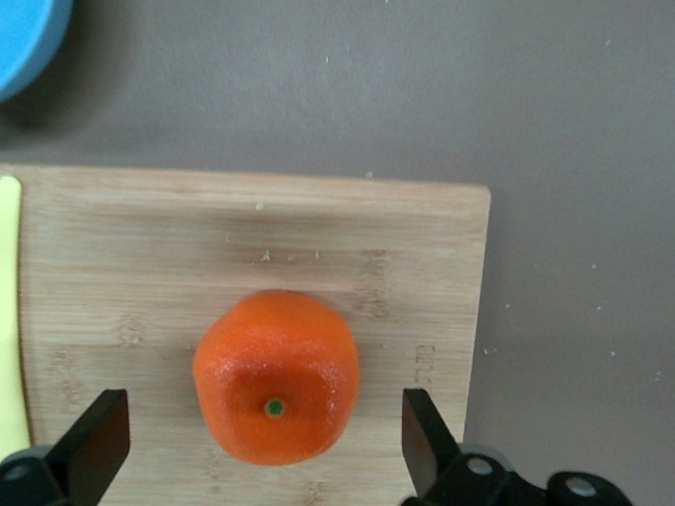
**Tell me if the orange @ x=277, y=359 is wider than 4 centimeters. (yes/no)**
Yes.

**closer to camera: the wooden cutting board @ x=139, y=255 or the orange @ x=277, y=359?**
That's the orange.

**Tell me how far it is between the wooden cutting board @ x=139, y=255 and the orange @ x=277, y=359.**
9.1 centimeters or so.

